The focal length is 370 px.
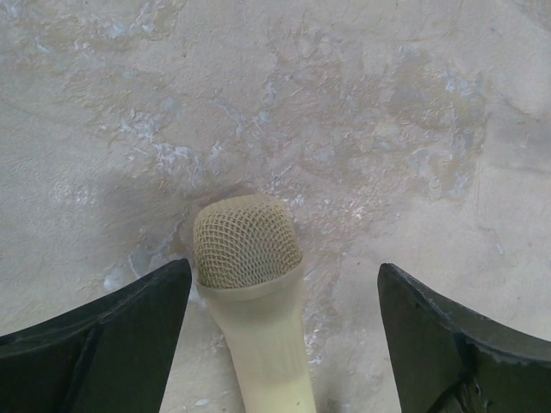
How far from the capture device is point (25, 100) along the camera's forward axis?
6.31 inches

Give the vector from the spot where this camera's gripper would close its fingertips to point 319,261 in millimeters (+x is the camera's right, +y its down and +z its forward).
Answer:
(21, 5, 56)

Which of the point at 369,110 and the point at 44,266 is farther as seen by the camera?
the point at 369,110

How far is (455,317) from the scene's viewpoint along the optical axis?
8.6 cm

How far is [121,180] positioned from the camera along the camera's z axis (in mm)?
173

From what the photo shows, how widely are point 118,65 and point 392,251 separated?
0.171m

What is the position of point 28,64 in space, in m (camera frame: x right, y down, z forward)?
(-0.101, -0.058, 0.159)

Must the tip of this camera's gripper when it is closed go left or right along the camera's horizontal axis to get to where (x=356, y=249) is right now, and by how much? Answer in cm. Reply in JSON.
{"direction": "right", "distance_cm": 4.3}

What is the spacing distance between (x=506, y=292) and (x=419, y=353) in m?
0.194

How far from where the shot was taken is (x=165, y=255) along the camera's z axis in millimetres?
182

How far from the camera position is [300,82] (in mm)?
190

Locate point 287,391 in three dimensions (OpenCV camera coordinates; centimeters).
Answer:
(0.6, 8.6, 17.2)

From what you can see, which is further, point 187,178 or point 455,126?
point 455,126

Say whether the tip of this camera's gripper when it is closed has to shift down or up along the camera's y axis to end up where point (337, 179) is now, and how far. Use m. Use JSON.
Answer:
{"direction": "up", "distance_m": 0.040}

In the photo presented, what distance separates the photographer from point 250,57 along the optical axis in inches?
7.16

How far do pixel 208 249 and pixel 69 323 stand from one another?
69 mm

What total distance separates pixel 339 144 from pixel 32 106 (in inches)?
5.57

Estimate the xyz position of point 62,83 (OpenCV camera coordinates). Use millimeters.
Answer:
(-90, -52, 163)

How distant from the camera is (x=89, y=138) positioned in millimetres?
168

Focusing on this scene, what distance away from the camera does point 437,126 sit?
0.214 meters

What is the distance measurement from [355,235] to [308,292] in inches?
1.63

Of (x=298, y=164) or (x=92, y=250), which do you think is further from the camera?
(x=298, y=164)

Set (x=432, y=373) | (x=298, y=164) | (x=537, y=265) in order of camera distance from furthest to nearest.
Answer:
(x=537, y=265), (x=298, y=164), (x=432, y=373)

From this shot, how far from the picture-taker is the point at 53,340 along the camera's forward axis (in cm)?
7.5

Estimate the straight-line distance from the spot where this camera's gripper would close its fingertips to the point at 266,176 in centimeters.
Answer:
5.9

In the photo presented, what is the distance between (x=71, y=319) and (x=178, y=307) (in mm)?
50

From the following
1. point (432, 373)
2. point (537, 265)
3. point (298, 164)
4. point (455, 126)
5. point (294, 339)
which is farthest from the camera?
point (537, 265)
